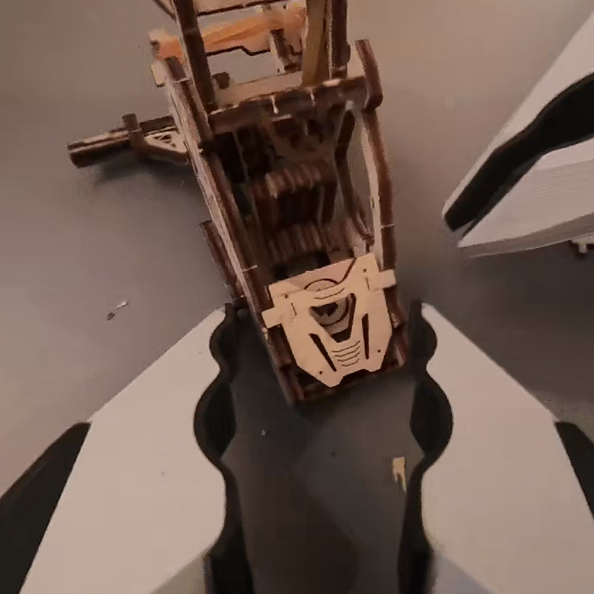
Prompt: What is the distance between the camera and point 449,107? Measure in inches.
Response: 7.3 inches.

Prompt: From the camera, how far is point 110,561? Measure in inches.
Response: 2.6 inches.

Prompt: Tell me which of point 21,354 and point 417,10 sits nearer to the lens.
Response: Point 21,354.

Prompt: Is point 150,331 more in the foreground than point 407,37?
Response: Yes.

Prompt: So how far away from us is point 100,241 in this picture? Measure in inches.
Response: 6.3 inches.

